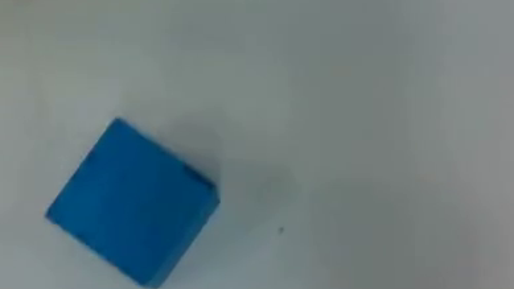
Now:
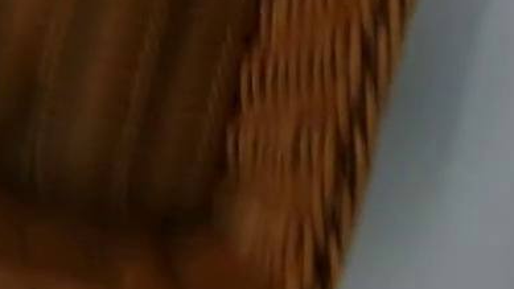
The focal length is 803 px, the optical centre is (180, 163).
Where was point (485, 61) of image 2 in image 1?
out of view
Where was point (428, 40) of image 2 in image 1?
out of view
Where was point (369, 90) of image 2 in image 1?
out of view
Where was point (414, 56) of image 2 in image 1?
out of view
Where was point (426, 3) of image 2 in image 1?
out of view
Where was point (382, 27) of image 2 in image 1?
out of view
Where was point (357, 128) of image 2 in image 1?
out of view
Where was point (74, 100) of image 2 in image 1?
out of view
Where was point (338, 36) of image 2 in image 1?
out of view
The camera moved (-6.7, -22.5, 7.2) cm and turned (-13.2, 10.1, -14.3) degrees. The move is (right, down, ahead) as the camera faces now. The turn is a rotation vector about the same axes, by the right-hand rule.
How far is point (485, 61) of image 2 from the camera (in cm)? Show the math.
Match in image 1: out of view, so can't triangulate
Depth: about 28.2 cm
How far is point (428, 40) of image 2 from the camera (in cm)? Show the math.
Match in image 1: out of view, so can't triangulate
Depth: about 28.0 cm
